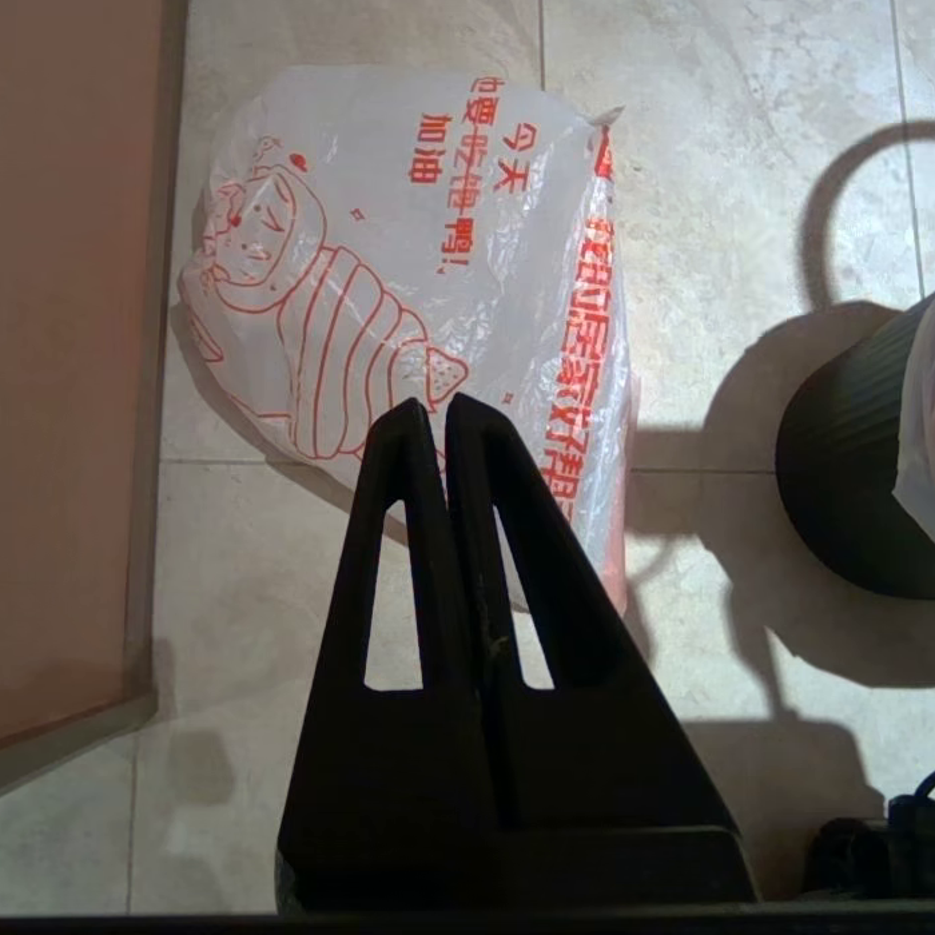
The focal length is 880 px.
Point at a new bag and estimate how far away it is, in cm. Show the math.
Location: (413, 266)
Edges: (185, 315), (626, 342)
Span in the image = √((626 - 185)² + (342 - 315)²) = 442 px
True span ≈ 29.4 cm
Distance from the camera = focal length × true span / span in the image = 880 × 29.4 / 442 = 58.5 cm
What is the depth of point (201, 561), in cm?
66.0
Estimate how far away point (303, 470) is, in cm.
67.0
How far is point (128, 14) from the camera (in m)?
0.583
